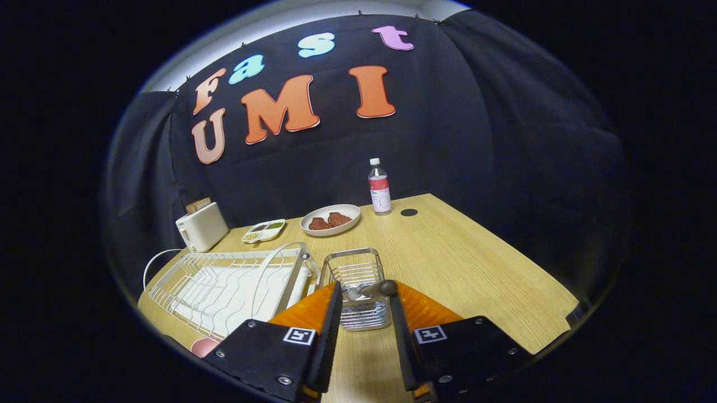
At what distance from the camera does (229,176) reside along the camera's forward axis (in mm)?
690

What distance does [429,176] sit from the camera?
724 mm

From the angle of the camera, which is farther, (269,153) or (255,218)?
(255,218)

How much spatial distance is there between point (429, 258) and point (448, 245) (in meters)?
0.058

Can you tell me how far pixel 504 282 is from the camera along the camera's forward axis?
0.191m

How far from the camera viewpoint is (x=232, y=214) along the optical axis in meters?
0.764

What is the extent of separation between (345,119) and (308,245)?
543 millimetres

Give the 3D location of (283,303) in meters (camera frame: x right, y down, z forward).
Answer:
(-0.094, 0.126, 0.172)

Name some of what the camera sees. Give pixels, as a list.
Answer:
- spoon (371, 290)
- basket (356, 275)

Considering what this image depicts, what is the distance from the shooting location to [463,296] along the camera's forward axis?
203 mm

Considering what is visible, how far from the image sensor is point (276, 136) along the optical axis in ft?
2.098

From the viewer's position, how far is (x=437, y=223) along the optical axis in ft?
1.429

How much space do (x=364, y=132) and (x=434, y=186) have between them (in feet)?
1.255

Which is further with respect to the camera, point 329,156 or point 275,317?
point 329,156

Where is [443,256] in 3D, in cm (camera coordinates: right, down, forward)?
(14.7, 9.9, 30.5)

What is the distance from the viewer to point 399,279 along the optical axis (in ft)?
0.907

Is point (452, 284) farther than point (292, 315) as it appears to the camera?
Yes

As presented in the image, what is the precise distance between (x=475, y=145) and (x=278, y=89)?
35.74 inches
